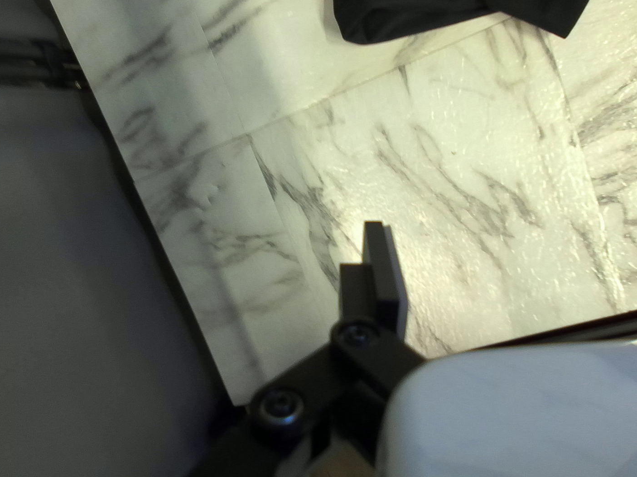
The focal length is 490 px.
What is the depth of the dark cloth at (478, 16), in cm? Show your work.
Real size ≈ 21.1 cm
Endpoints: (335, 16), (579, 16)
Size in pixels = 579 − 335 = 244 px
Depth = focal length × real size ÷ size in pixels = 490 × 21.1 ÷ 244 = 42.4 cm
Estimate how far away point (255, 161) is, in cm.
53.7
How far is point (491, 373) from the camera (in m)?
0.073
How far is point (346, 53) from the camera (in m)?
0.486
